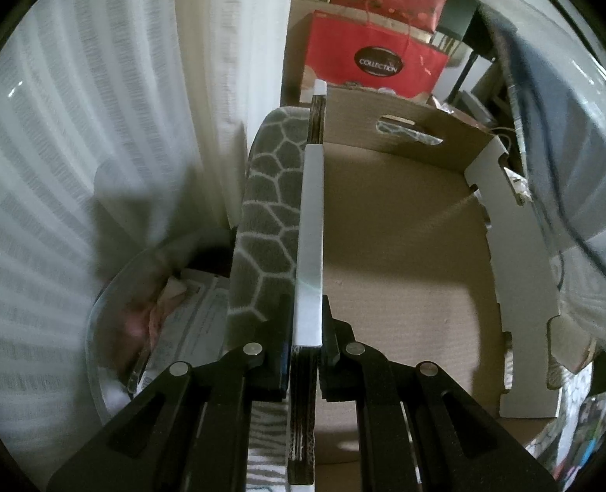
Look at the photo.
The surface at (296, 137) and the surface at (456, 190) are 164 millimetres apart.
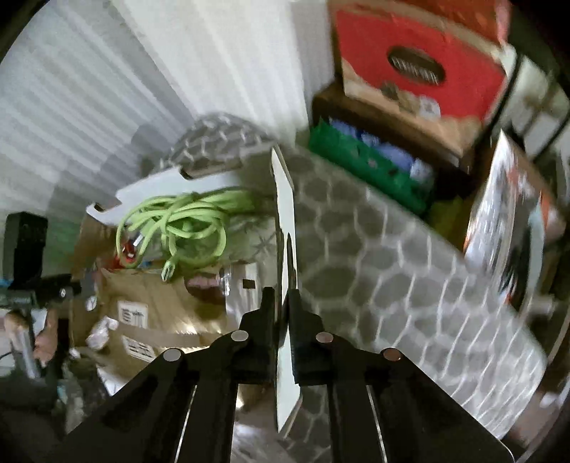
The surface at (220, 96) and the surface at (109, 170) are 285 millimetres apart.
